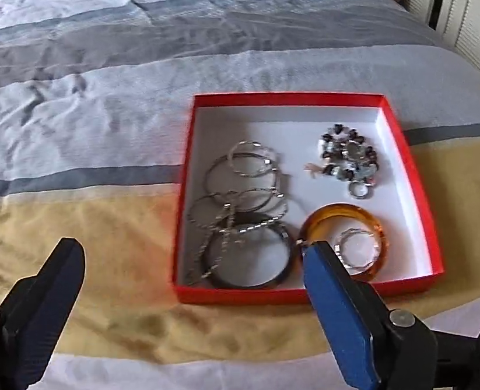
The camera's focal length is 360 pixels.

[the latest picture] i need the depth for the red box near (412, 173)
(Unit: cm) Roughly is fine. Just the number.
30
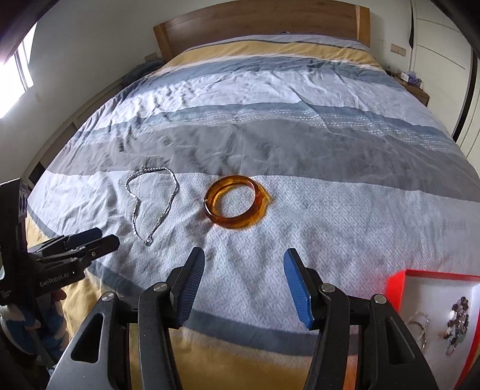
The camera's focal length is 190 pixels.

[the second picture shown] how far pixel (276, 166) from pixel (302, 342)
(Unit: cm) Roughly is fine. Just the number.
22
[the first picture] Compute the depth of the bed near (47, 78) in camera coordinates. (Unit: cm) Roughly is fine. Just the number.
44
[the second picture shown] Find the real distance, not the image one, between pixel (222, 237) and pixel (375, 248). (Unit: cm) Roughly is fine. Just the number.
18
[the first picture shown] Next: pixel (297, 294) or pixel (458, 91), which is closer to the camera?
pixel (297, 294)
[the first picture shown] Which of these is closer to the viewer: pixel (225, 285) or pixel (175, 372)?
pixel (175, 372)
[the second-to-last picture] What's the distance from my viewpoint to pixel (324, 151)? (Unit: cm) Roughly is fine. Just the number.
35
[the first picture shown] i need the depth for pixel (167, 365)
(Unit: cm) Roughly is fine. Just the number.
23
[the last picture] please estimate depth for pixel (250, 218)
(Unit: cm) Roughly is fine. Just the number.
21
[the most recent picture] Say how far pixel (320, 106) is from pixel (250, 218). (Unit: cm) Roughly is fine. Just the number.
32
